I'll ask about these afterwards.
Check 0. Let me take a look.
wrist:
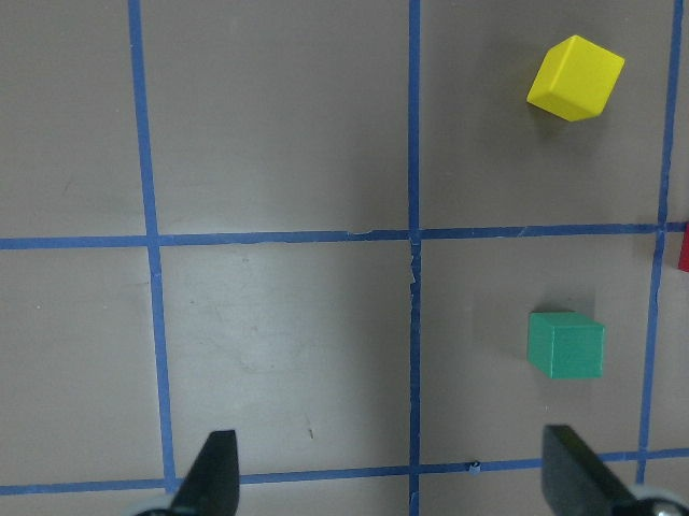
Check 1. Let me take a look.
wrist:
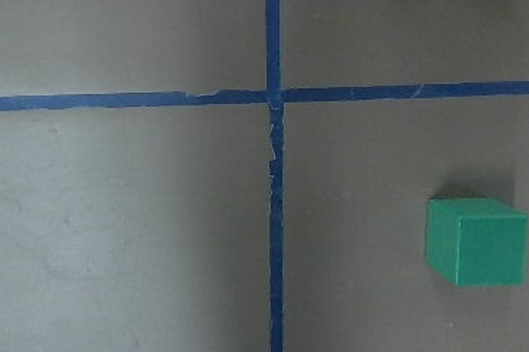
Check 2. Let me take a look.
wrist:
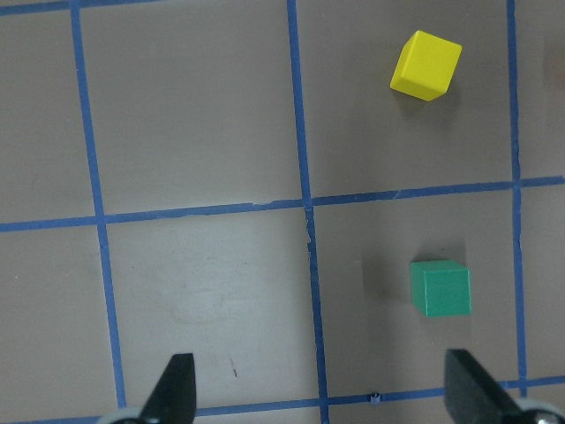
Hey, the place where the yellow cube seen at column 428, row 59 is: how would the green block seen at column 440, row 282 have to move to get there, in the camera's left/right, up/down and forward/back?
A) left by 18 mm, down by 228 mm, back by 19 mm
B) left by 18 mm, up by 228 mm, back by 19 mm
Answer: B
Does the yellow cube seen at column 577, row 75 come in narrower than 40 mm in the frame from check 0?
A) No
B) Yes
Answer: A
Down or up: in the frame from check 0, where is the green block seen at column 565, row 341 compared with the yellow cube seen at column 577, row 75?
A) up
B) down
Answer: B
